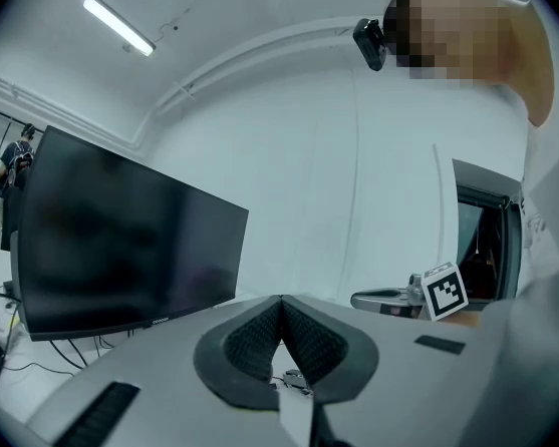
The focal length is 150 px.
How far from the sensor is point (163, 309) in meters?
0.30

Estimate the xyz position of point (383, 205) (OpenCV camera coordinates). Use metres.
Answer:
(0.570, -0.095, 0.727)

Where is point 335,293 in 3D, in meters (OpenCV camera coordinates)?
(0.306, 0.384, 0.759)

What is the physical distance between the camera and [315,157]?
94.1 cm

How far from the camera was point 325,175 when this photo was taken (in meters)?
0.89

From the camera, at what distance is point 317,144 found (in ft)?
3.12

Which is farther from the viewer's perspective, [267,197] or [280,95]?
[280,95]

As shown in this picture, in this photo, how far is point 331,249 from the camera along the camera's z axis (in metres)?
0.81

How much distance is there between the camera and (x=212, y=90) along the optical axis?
180.6 centimetres

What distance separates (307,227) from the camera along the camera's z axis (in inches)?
35.02

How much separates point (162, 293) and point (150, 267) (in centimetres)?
8.0

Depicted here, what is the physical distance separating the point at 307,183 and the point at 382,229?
51.7cm

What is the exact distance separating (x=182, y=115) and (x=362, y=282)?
3390mm

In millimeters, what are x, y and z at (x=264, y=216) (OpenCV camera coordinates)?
(-103, -44, 1028)

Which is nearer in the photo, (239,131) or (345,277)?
(345,277)

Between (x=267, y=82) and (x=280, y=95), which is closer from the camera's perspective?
(x=280, y=95)

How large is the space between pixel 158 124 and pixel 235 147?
2.34m

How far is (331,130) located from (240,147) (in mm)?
788

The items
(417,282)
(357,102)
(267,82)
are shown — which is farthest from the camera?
(267,82)

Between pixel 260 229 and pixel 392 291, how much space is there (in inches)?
33.98

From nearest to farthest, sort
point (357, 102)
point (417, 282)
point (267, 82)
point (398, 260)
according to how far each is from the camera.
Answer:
point (417, 282) → point (398, 260) → point (357, 102) → point (267, 82)

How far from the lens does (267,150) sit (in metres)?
1.12

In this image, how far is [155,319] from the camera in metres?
0.28
